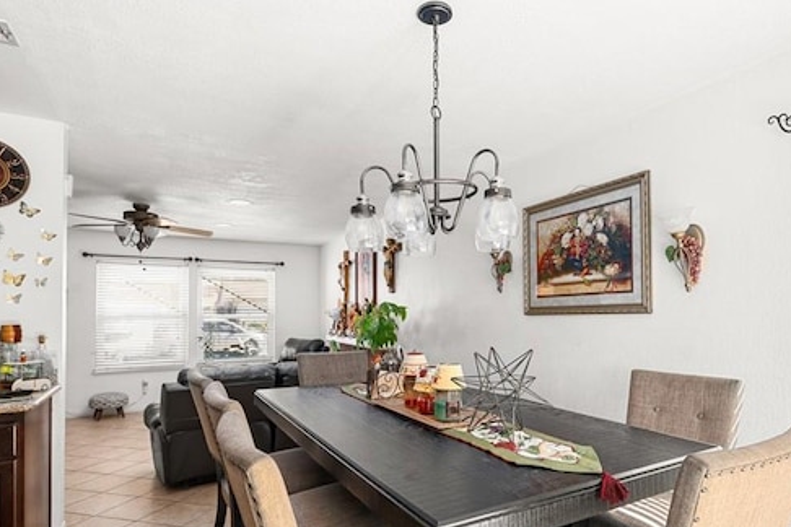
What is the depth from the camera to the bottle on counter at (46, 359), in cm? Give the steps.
Edge pixels: (39, 333), (52, 385)
Real size across the view ~ 29.1 cm
Size in the image = sqrt((52 - 39)**2 + (385 - 333)**2) = 54 px
Focal length ~ 480 px
Depth = focal length * real size / size in the image = 480 * 29.1 / 54 = 258.7 cm
